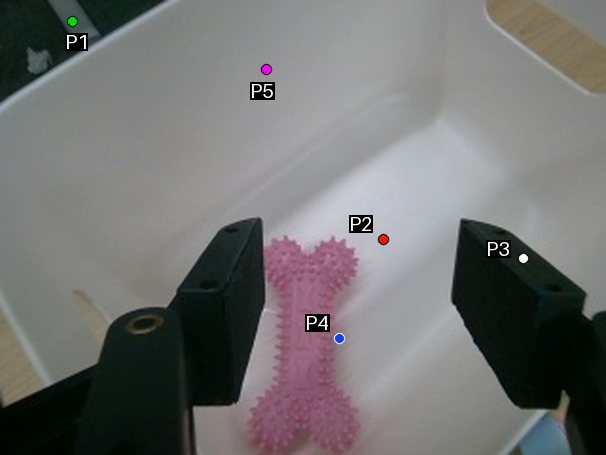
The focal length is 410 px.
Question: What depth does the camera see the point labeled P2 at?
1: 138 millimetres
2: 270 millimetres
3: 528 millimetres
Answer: 2

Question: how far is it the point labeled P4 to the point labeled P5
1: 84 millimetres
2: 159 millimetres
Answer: 2

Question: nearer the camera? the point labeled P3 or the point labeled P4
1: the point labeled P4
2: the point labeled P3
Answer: 2

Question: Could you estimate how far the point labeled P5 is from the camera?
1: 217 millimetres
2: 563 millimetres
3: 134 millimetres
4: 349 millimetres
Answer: 1

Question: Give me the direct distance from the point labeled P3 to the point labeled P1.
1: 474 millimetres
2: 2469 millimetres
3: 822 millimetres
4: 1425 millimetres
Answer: 4

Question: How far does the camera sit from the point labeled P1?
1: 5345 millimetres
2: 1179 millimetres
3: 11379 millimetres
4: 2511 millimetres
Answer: 2

